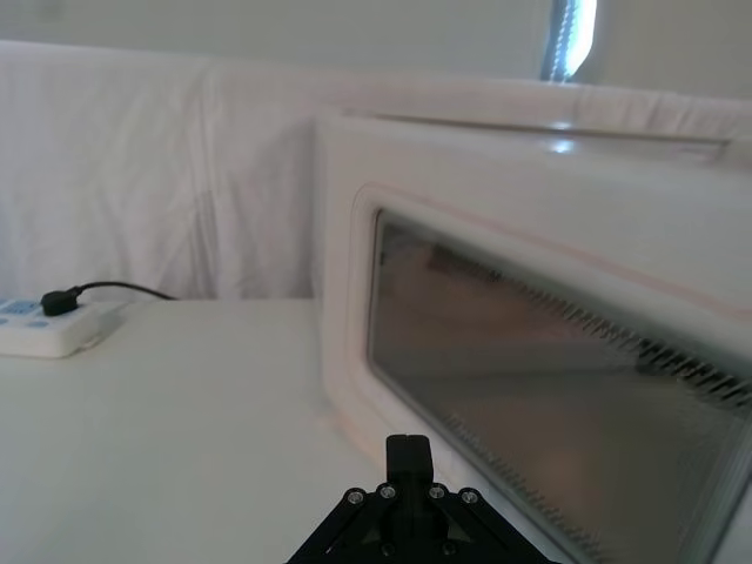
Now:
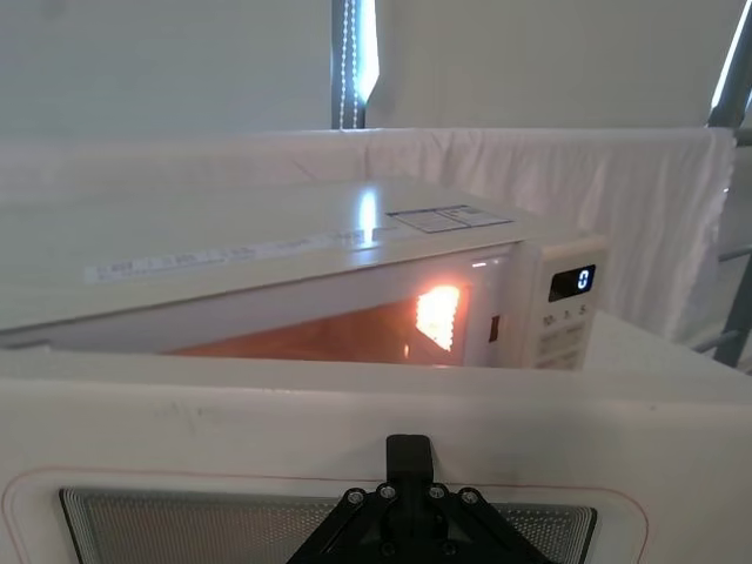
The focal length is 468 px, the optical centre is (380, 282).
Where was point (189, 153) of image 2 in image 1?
[438, 85]
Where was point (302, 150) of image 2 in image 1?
[523, 95]
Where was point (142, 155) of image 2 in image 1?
[406, 82]
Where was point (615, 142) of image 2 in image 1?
out of view
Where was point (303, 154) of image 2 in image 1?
[523, 98]
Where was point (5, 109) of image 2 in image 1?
[304, 57]
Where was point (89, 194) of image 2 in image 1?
[366, 106]
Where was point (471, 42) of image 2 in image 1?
[692, 22]
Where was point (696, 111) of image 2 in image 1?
out of view
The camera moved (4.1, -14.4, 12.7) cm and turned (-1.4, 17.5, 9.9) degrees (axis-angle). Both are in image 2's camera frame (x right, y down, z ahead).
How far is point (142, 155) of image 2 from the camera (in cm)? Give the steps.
Match in image 1: (406, 82)
Lens distortion: small
Without the rotation = (406, 82) rotated by (1.4, -17.5, -9.9) degrees = (222, 71)
Disparity in y = 71 - 155 = -84 px
Pixels from centre = 71 - 282 = -211 px
Depth = (focal length * move down - pixels from centre * move ahead) / disparity = (468 * (-14.4) - (-211) * 12.7) / (-84) = (-6739.2 - (-2679.7)) / (-84) = -4059.5 / (-84) = 48.3 cm
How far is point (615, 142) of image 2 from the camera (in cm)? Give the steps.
Match in image 1: out of view, so can't triangulate
Depth ~ 86.0 cm
